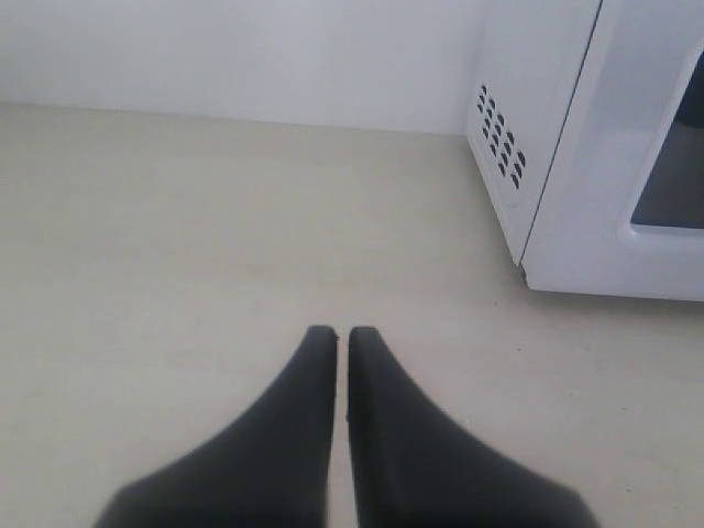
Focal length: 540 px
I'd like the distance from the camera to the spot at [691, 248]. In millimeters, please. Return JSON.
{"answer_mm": 381}
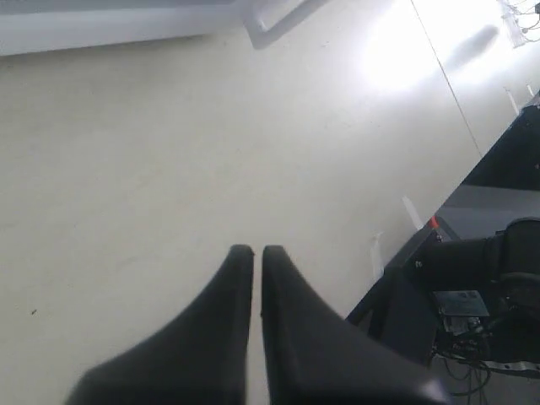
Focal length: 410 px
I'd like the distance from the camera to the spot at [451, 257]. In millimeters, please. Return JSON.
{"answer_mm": 549}
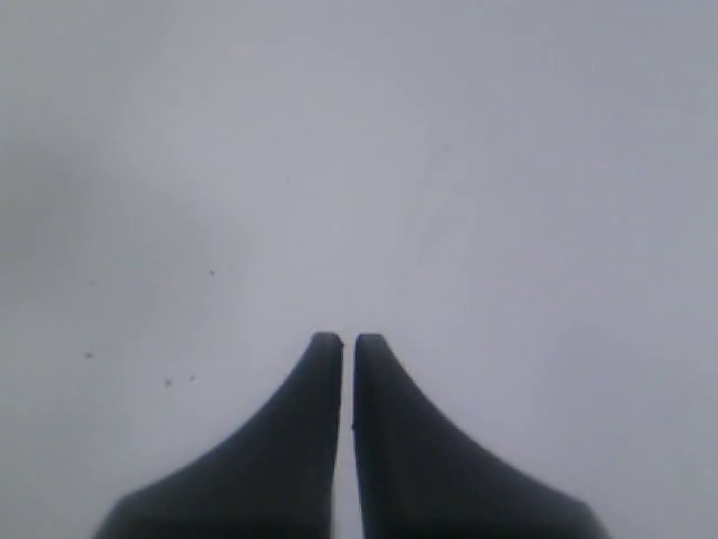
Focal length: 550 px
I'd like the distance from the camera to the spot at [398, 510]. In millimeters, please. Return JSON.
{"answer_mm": 54}
